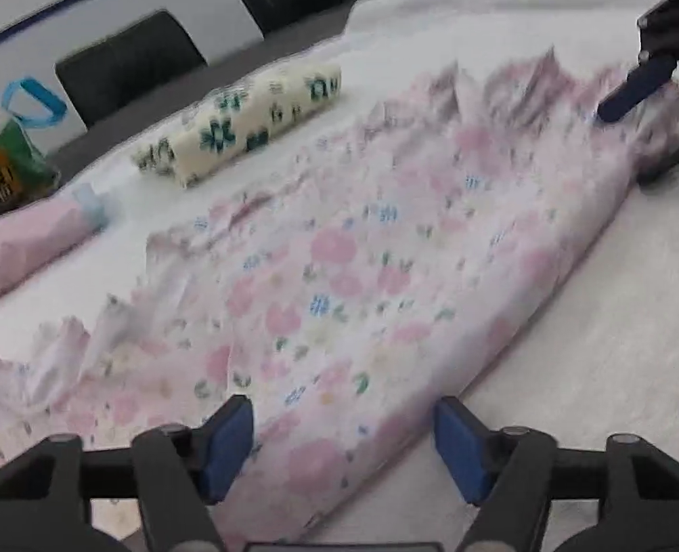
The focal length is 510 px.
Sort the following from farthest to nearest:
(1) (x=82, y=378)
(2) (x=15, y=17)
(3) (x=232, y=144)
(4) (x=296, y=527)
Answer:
(2) (x=15, y=17) → (3) (x=232, y=144) → (1) (x=82, y=378) → (4) (x=296, y=527)

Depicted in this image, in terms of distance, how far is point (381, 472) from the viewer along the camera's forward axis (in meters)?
0.153

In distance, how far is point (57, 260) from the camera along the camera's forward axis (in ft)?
1.270

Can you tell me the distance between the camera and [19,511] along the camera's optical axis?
0.060m

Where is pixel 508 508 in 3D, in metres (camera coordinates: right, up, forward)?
(0.027, -0.036, 0.070)

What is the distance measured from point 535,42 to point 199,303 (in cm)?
47.8

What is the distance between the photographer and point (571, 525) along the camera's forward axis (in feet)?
0.384

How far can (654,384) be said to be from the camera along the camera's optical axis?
148 millimetres

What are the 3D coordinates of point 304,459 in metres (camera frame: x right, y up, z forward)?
(-0.010, -0.054, 0.141)

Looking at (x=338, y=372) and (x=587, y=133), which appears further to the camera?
(x=587, y=133)

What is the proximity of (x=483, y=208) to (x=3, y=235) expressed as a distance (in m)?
0.401

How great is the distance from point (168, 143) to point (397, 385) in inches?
12.45

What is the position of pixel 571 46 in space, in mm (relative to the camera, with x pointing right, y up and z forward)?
(251, 251, 465)

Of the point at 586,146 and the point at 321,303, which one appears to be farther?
the point at 586,146

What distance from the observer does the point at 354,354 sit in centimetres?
18.0

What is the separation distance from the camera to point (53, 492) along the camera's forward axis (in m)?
0.070

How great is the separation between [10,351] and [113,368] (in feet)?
0.481

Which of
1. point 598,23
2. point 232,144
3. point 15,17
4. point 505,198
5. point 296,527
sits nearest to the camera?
point 296,527

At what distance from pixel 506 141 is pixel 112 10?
2.635 metres

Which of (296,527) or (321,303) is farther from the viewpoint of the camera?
(321,303)

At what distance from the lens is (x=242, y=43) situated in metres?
2.759

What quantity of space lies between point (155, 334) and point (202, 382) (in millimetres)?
50

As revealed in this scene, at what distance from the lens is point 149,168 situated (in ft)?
1.542
